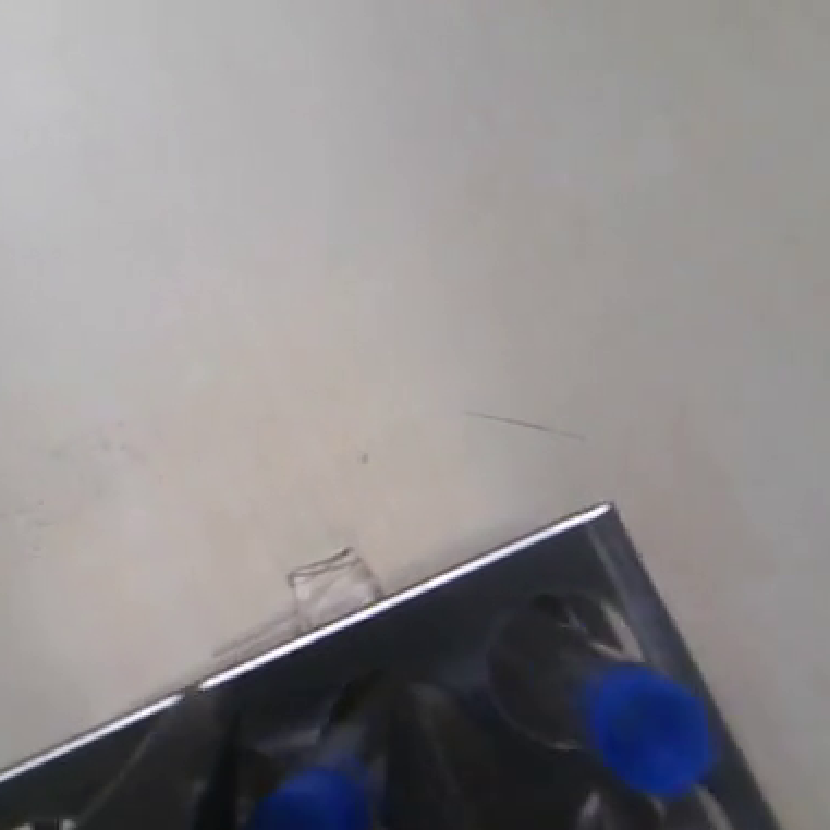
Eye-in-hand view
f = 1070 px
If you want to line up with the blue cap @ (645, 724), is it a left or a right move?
right
